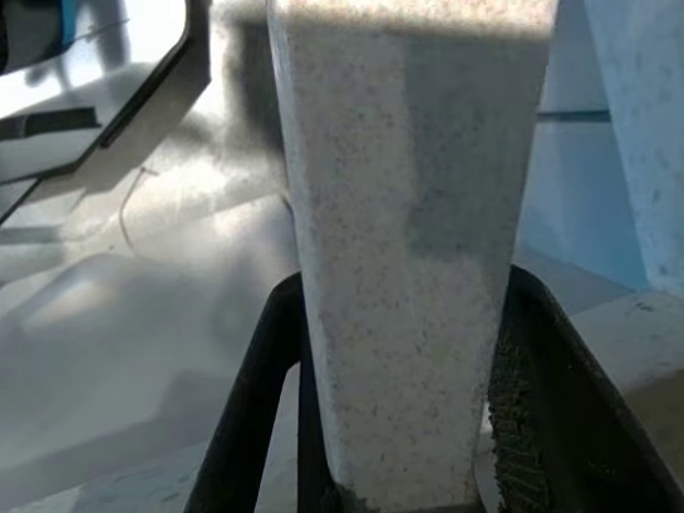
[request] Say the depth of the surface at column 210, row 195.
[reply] 36.5 inches
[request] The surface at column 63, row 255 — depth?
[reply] 35.6 inches
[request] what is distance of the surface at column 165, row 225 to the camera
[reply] 36.3 inches
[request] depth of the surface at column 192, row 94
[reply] 35.7 inches
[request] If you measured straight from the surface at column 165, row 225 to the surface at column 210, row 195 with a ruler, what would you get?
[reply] 2.4 inches
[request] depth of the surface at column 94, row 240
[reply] 35.9 inches
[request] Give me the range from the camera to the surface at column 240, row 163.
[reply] 36.5 inches
